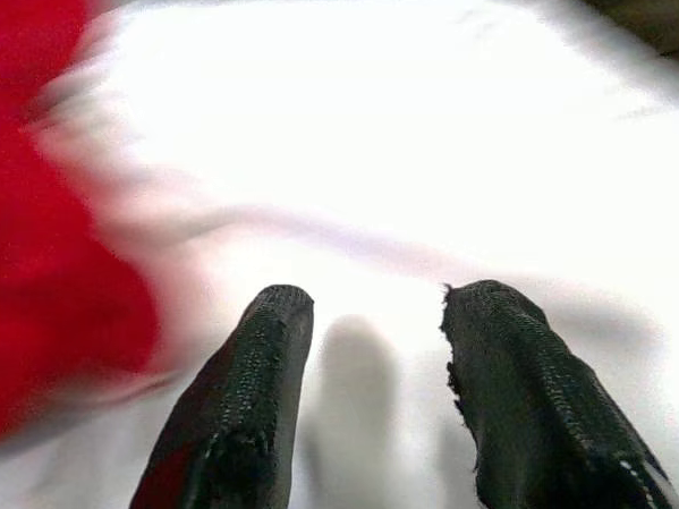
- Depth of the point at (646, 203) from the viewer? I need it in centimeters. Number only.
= 17
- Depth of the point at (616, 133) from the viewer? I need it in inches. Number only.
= 8
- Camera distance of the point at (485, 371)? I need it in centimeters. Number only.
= 8
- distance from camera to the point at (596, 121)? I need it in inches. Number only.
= 8
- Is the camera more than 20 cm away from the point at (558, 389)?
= No
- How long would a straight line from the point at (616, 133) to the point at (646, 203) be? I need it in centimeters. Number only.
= 5
